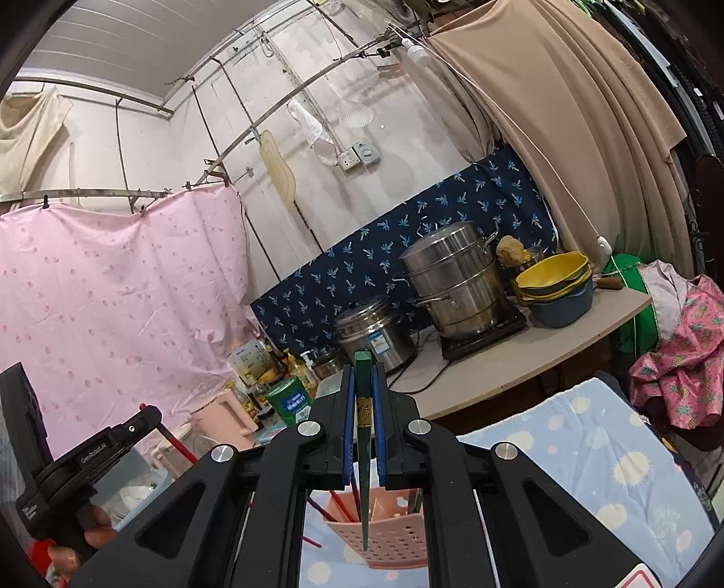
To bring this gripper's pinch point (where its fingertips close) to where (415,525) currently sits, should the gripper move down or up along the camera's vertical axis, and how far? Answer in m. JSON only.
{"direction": "down", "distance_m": 0.220}

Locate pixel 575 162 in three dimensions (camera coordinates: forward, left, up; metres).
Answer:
(0.722, -0.788, 0.529)

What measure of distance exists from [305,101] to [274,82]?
29.5 centimetres

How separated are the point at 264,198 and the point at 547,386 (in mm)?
1474

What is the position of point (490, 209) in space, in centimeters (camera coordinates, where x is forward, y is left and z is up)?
(99.8, -50.7, 37.8)

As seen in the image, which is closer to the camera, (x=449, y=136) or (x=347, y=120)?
(x=347, y=120)

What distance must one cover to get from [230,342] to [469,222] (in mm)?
1114

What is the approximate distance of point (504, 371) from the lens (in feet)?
2.03

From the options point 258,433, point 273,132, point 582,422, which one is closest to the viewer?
point 582,422

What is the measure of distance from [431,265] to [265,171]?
3.458 ft

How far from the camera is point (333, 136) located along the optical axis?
1.18m

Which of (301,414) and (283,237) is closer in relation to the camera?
(301,414)

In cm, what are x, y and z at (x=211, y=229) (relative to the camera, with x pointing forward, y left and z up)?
(118.7, 73.9, 36.2)

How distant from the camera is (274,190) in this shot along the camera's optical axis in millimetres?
1308

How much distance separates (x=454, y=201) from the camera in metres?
1.04

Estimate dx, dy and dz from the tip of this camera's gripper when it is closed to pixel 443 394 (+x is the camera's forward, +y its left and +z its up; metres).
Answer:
(0.557, -0.205, -0.199)

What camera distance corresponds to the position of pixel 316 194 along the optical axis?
127.2 cm

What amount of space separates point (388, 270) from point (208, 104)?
159.4cm

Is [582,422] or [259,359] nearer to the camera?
[582,422]

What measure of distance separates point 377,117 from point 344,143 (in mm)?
208

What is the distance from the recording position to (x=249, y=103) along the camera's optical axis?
1.21 m

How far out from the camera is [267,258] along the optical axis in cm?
140.1

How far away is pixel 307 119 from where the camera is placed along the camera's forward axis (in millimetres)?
951

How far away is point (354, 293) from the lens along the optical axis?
4.047 feet

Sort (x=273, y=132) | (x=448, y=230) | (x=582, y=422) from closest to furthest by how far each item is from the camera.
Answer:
(x=582, y=422)
(x=448, y=230)
(x=273, y=132)

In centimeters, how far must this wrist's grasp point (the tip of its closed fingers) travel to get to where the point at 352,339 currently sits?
85.0

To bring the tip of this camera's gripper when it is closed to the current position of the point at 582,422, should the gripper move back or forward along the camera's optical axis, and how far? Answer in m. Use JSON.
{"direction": "forward", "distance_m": 0.223}
